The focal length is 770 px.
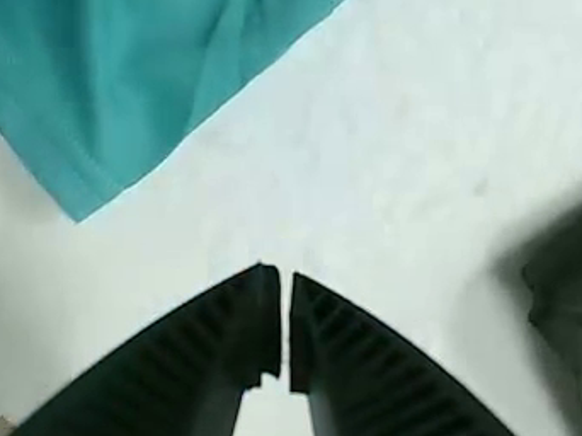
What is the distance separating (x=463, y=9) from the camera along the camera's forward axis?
0.864 ft

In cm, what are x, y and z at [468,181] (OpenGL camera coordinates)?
(6.3, 1.3, -27.1)

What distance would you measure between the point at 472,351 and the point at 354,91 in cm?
10.3

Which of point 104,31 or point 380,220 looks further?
point 380,220

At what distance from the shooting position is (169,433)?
9.5 centimetres

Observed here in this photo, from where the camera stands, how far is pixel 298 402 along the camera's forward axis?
0.875 feet

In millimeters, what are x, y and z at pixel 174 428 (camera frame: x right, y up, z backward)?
(-14, -26, -95)

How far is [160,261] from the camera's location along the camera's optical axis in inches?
9.97

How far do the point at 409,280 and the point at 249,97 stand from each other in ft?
0.279

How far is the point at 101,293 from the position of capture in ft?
0.823

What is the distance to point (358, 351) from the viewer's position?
0.112 m

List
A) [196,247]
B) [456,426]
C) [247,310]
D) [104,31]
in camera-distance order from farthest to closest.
[196,247] → [104,31] → [247,310] → [456,426]

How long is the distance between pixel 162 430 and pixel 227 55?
157mm

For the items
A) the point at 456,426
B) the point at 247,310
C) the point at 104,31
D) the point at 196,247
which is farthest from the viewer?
the point at 196,247

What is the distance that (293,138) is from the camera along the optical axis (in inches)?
10.12

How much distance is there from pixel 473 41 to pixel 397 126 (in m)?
0.041

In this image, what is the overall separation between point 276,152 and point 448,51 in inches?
2.77

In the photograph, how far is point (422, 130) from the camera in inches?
10.46

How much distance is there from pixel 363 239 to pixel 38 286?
4.22 inches

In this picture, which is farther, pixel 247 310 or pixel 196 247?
pixel 196 247

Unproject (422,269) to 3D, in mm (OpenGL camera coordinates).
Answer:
(47, -18, -271)

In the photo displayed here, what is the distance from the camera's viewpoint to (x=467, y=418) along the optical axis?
97 millimetres

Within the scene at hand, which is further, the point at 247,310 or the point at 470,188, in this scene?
the point at 470,188
